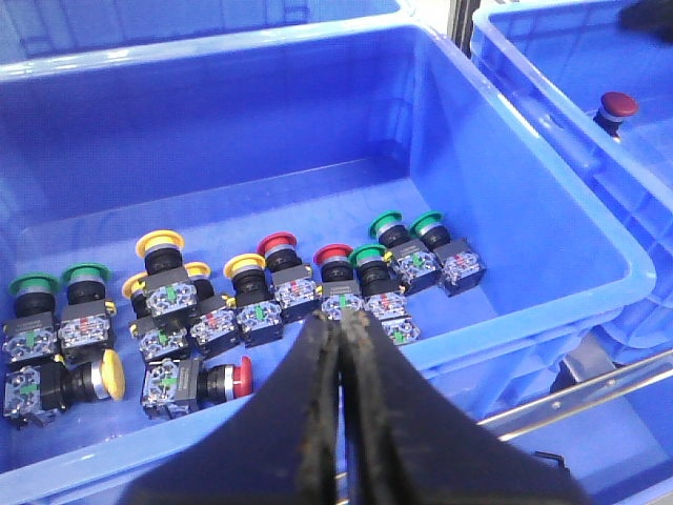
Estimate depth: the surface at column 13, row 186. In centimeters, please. 46.1 centimeters
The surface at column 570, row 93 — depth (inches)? 24.8 inches
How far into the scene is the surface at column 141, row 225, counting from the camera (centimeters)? 51.2 centimeters
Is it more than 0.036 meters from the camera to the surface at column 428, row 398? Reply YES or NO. YES
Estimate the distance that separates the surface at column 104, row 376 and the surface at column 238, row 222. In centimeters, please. 19.6 centimeters
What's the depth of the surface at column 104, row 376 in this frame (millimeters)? 378 millimeters
